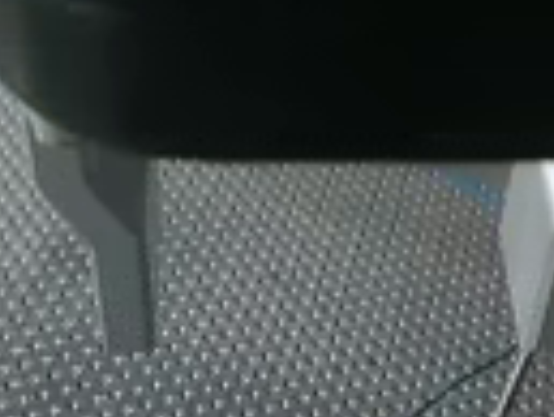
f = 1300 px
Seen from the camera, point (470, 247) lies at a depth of 103 cm.
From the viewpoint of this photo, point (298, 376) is 85 cm away.
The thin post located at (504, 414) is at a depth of 80 cm.
